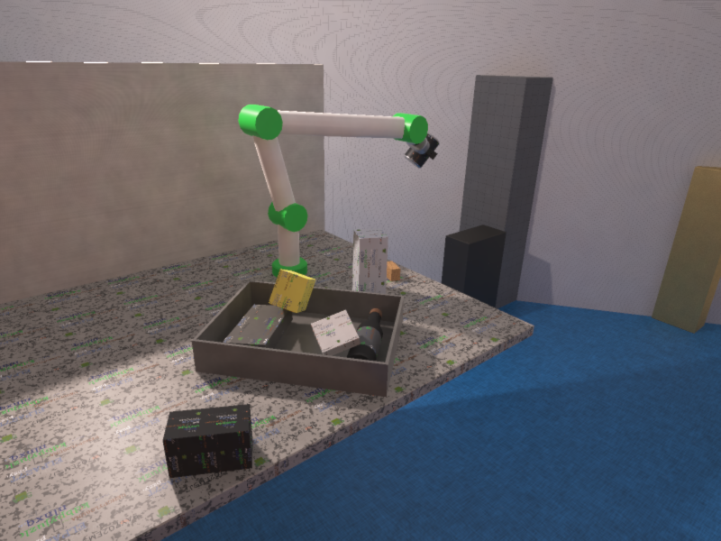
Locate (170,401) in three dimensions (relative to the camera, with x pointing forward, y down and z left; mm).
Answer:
(943, 249, 360)

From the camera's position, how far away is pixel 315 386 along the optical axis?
3.251 feet

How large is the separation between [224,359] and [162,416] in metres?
0.157

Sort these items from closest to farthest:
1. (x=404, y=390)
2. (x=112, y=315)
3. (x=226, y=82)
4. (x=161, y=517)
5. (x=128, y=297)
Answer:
(x=161, y=517), (x=404, y=390), (x=112, y=315), (x=128, y=297), (x=226, y=82)

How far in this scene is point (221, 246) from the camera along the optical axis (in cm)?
163.6

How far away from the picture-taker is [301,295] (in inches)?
43.25

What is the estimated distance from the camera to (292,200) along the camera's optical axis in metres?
1.393

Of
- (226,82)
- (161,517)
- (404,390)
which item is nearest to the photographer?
(161,517)

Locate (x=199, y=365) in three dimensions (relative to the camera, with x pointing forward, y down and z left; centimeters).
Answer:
(102.4, 19.6, 33.2)

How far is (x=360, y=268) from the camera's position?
1.261 metres

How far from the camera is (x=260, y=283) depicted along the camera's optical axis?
126.3 centimetres

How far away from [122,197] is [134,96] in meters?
0.276

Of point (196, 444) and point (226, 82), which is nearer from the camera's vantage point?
point (196, 444)

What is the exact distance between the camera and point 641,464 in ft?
6.818

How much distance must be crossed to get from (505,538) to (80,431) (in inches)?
58.42

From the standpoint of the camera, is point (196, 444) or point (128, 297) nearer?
point (196, 444)

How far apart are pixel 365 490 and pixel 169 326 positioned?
1.126 m

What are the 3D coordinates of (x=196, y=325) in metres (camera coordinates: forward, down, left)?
(1.204, 0.134, 0.399)

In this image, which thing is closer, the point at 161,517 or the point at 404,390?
the point at 161,517

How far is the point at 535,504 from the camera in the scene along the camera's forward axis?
188.2cm

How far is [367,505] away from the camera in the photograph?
1861 millimetres

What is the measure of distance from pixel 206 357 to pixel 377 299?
0.424m

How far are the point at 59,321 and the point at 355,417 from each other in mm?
795
